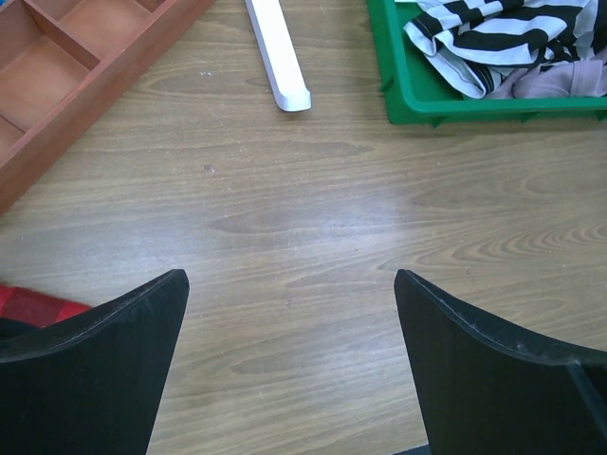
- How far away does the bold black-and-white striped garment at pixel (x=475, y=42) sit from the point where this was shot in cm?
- 39.0 centimetres
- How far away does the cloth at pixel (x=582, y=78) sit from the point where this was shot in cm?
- 39.3 centimetres
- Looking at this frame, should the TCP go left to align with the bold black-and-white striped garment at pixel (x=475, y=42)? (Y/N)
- N
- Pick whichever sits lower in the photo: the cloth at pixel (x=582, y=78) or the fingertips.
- the fingertips
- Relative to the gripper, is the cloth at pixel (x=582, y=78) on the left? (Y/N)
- N
